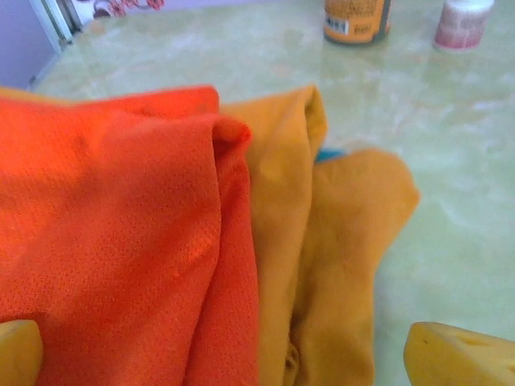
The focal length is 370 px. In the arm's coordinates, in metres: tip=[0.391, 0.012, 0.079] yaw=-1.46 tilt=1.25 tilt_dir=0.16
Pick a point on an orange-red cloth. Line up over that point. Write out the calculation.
Orange-red cloth: pixel (135, 282)
Going straight down, the gripper lands at: (222, 317)
Offset right in the image ≈ -0.021 m
Offset up in the image ≈ 0.007 m
Image right, in the arm's axes = (cos(yaw), sin(yaw)) = (cos(-1.46), sin(-1.46)) = (0.111, -0.994)
Image up, in the arm's axes = (-sin(yaw), cos(yaw)) = (0.994, 0.111)
Move = offset right · image right + offset up · image up = -0.021 · (0.111, -0.994) + 0.007 · (0.994, 0.111) = (0.005, 0.022) m
New position = tip + move = (0.391, 0.012) + (0.005, 0.022) = (0.396, 0.034) m
Distance to move = √(0.005² + 0.022²) = 0.023 m
Lined up already (within 0.02 m)? 0.023 ≥ 0.02, so no
